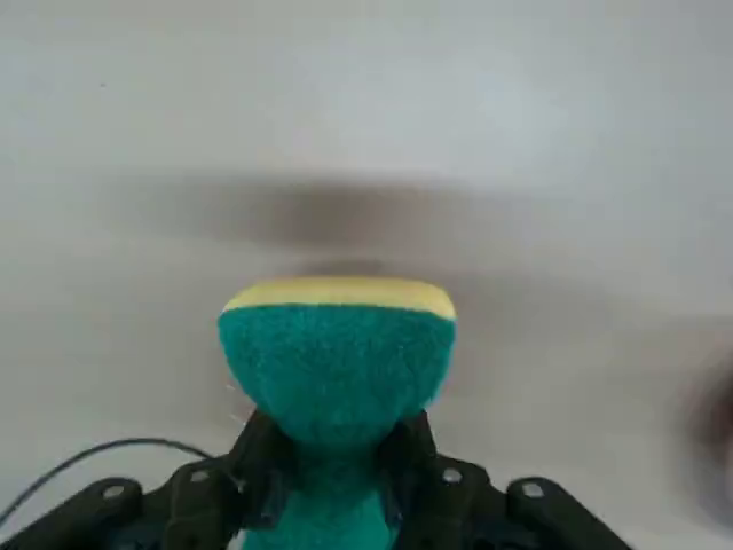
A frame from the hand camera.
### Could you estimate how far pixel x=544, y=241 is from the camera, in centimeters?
Approx. 21.6cm

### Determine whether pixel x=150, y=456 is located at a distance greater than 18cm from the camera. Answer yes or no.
Yes

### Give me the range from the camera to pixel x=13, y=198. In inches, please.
Approx. 8.8in

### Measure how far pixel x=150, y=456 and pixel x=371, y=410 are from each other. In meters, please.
Approx. 0.201m

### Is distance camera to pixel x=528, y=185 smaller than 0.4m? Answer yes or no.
Yes

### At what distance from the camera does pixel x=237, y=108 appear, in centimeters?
Approx. 20.7cm

